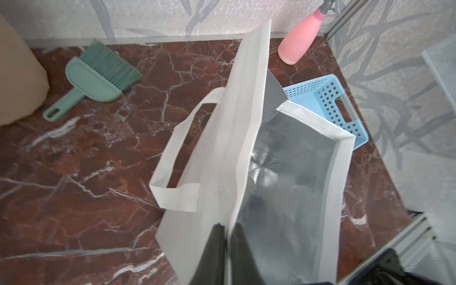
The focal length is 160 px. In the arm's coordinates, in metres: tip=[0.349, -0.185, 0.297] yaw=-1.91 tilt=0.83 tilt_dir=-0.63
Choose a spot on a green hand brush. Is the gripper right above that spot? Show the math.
Green hand brush: at (100, 75)
Going straight down, the gripper lands at: (188, 206)
Gap right in the image ≈ -0.216 m
Gap up in the image ≈ 0.263 m
Image right, in the arm's axes = (cos(yaw), sin(yaw)) = (cos(-1.91), sin(-1.91)) = (-0.333, -0.943)
Image up, in the arm's axes = (-sin(yaw), cos(yaw)) = (0.943, -0.333)
Move = gap right × image right + gap up × image up = -0.216 × (-0.333, -0.943) + 0.263 × (0.943, -0.333) = (0.320, 0.116) m
Target = tip + move = (0.349, -0.185) + (0.320, 0.116) = (0.669, -0.069) m
Distance to move = √(0.320² + 0.116²) = 0.340 m
Lined up (within 0.02 m)? 0.340 ≥ 0.02, so no
